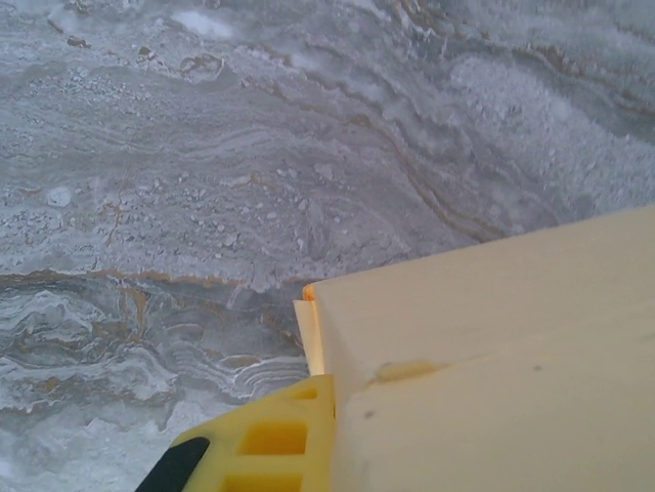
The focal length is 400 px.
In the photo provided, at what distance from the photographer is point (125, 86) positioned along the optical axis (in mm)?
202

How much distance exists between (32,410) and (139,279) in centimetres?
6.9

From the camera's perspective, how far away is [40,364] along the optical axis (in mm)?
172

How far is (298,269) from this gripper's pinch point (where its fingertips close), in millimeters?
102

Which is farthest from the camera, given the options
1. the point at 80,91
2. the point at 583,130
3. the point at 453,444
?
the point at 583,130

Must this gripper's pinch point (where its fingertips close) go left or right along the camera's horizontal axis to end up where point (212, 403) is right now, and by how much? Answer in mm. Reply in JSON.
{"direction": "left", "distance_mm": 54}

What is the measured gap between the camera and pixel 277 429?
0.235ft

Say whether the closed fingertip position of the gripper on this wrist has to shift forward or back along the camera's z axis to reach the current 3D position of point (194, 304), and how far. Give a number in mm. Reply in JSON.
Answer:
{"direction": "forward", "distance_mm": 90}

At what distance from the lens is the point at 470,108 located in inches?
8.52

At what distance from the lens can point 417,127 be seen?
21.1 centimetres

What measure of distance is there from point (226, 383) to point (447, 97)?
0.183m

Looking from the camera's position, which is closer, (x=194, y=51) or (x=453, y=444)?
(x=453, y=444)

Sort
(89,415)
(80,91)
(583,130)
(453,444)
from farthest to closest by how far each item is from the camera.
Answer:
(583,130), (80,91), (89,415), (453,444)

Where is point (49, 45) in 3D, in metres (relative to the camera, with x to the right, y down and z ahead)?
(-0.144, -0.102, 0.203)

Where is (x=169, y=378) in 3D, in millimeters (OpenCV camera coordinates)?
(-72, 58, 176)

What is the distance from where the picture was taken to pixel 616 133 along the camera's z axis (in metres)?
0.221

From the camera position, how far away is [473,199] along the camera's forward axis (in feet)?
0.675

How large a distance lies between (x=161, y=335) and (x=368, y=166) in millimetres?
127

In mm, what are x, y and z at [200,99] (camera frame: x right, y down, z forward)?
(-68, -75, 204)

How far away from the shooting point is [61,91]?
0.198m

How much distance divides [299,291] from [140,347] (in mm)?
75

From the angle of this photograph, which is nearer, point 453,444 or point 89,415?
point 453,444

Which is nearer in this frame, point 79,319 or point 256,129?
point 79,319

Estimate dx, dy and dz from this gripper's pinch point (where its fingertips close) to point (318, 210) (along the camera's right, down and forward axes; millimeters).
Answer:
(-8, -53, 104)

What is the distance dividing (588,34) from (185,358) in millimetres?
283

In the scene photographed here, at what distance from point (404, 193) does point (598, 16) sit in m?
0.167

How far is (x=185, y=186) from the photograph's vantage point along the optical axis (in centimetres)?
19.4
